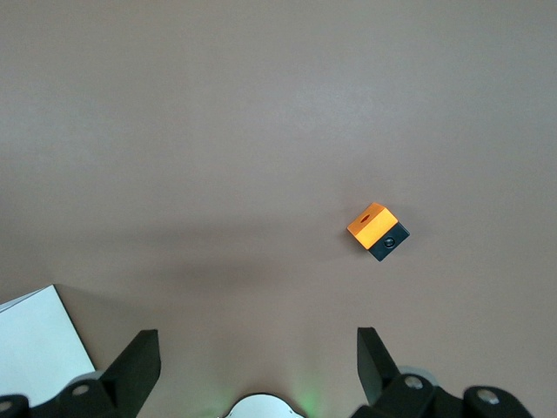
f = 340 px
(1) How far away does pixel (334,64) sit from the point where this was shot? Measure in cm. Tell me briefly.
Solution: In camera coordinates, pixel (334,64) has a depth of 59.8 cm.
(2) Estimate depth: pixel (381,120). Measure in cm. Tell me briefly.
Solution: The distance from the camera to pixel (381,120) is 61.4 cm.
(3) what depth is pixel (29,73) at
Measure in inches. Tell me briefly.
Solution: Relative to the camera, pixel (29,73) sits at a depth of 23.7 in.
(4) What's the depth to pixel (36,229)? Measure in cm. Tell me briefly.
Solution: From where the picture was taken, pixel (36,229) is about 64.6 cm away.
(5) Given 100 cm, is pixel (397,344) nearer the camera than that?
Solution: Yes
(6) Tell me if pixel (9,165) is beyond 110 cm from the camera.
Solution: No
